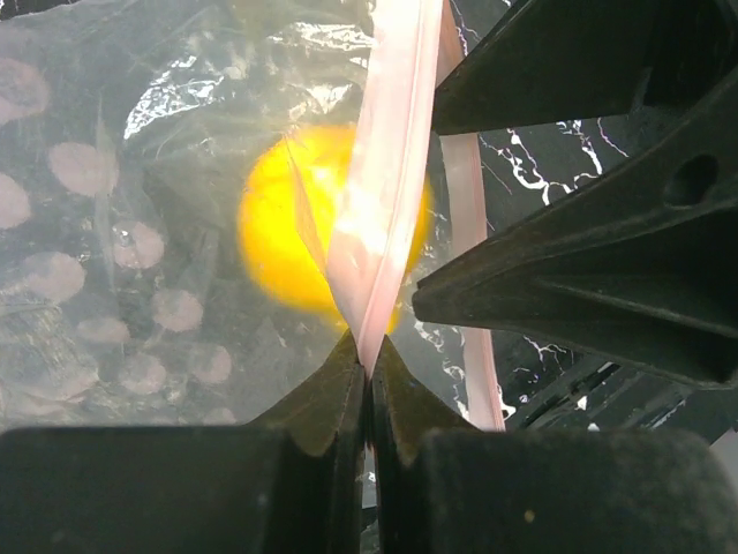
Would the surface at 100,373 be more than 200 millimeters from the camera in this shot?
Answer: Yes.
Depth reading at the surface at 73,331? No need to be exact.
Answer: 307 millimeters.
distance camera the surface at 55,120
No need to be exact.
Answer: 295 millimeters.
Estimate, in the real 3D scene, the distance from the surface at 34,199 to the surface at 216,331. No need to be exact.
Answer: 132 millimeters.
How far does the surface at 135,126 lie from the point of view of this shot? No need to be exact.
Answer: 306 millimeters.
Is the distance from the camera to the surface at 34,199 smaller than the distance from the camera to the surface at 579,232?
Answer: No.
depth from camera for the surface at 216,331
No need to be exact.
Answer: 324 millimeters.
